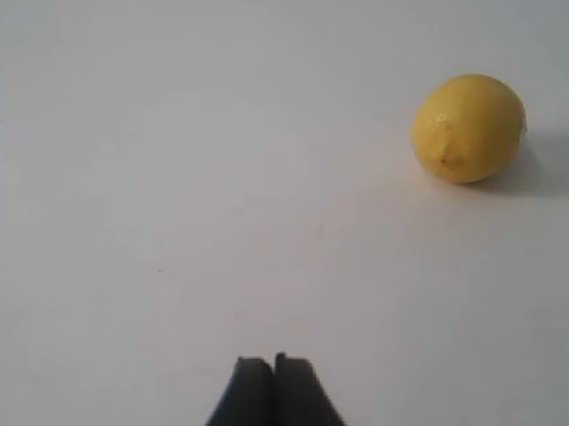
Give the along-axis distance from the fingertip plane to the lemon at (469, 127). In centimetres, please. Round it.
23 centimetres forward.
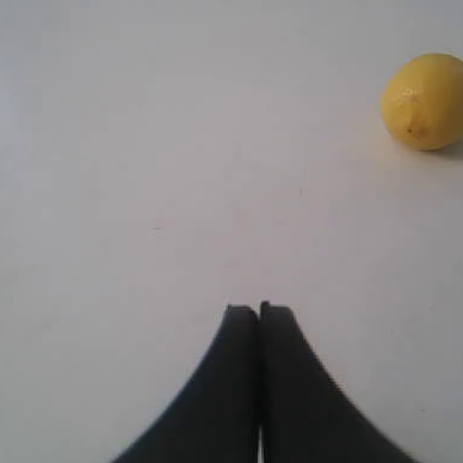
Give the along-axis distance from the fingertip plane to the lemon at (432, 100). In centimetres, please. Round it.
23 centimetres forward.
